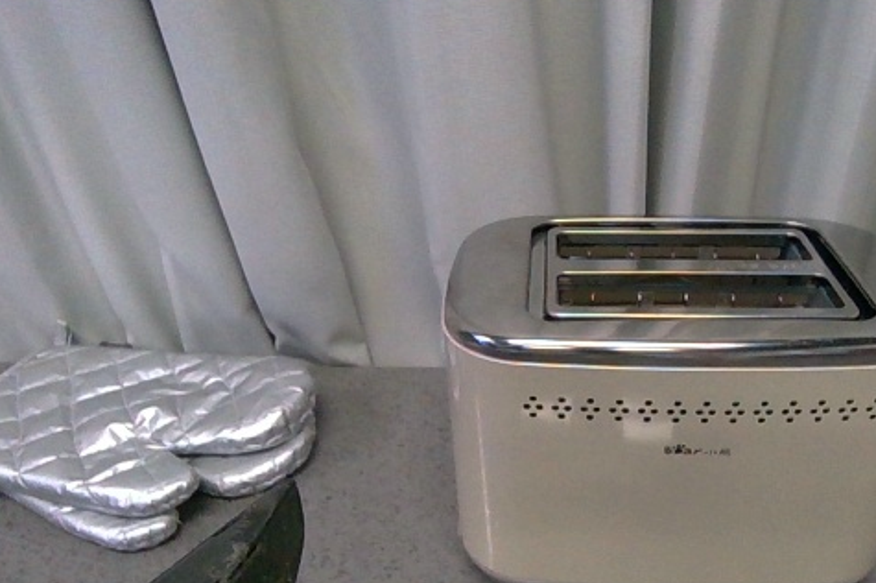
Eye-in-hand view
Horizontal alignment with the toaster requires moving which way, left or right? Answer in JSON. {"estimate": "right"}
how far ahead of the gripper tips is the toaster along its axis
Use millimeters. A rough figure will do. Answer in JSON. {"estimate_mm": 200}
